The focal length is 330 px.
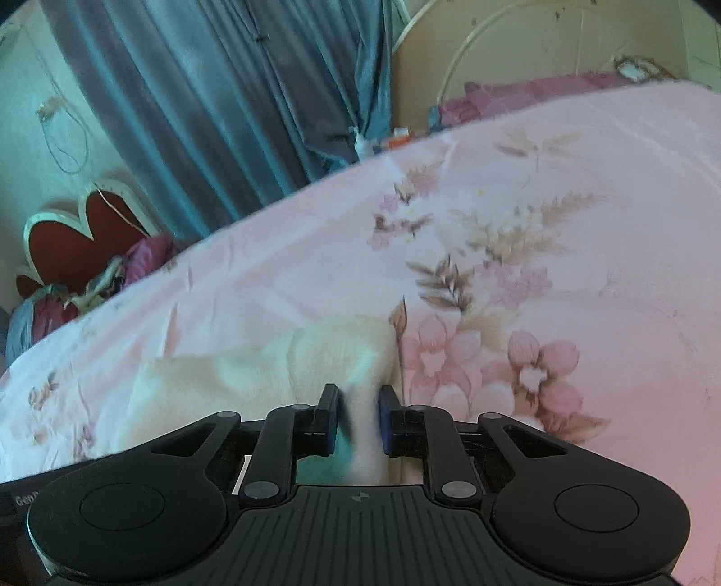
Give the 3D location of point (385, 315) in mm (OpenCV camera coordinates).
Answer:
(17, 3, 217)

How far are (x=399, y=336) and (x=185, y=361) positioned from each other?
0.436 feet

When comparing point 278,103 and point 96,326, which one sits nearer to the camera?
point 96,326

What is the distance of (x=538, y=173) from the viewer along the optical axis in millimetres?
245

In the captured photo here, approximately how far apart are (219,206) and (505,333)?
4.830 ft

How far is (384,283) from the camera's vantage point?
0.23 meters

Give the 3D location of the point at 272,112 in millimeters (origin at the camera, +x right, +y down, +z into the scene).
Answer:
(-338, -782, 1124)

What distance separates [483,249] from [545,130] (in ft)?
0.69

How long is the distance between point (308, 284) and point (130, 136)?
143.8 centimetres

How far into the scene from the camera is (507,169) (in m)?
0.27

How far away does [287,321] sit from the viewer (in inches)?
9.72

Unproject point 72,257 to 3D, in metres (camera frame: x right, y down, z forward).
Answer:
(-1.628, -0.309, 1.378)

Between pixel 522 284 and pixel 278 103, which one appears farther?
pixel 278 103

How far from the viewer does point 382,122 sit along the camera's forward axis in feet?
3.87

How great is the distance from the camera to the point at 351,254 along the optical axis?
27.0 centimetres

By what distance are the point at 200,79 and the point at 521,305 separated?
4.629ft

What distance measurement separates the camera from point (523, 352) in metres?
0.16

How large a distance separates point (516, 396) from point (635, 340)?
0.08 meters

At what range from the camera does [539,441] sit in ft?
0.24

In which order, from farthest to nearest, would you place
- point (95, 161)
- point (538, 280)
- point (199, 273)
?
point (95, 161)
point (199, 273)
point (538, 280)

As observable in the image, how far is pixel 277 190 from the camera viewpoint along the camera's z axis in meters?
1.37

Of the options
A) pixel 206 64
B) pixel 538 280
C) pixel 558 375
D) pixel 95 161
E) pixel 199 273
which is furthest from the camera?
pixel 95 161

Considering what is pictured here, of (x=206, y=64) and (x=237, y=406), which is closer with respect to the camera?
(x=237, y=406)
